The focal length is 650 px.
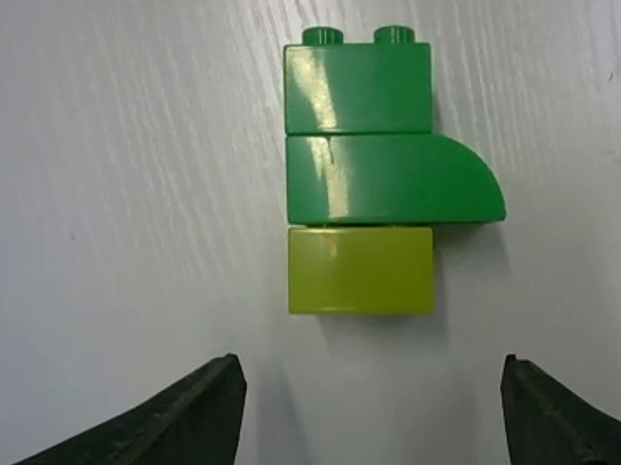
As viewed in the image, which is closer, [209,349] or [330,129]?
[330,129]

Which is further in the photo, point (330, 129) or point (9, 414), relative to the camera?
point (9, 414)

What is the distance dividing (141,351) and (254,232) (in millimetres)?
44

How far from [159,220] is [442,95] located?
0.265 feet

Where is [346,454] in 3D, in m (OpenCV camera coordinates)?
(0.010, 0.060, 0.171)

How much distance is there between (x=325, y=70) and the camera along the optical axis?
0.143m

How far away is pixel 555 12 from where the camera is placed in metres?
0.164

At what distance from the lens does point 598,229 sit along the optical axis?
0.529 ft

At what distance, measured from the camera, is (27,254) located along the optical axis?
0.183 m

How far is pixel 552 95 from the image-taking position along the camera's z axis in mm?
164

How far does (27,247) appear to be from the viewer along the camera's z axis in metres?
0.183

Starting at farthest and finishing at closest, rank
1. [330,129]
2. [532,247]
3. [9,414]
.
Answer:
[9,414], [532,247], [330,129]

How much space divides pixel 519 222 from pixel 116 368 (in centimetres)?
11.4

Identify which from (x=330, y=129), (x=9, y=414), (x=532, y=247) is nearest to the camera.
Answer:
(x=330, y=129)

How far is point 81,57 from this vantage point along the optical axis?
0.181m

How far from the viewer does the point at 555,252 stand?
0.535ft

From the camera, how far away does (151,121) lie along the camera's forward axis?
17.9cm

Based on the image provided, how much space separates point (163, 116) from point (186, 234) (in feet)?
0.101

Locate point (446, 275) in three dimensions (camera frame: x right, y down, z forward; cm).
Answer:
(3.6, 1.1, 16.7)

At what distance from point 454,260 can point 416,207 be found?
0.034 metres

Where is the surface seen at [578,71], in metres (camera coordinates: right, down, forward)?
(0.069, -0.041, 0.163)

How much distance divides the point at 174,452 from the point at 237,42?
10.8 cm
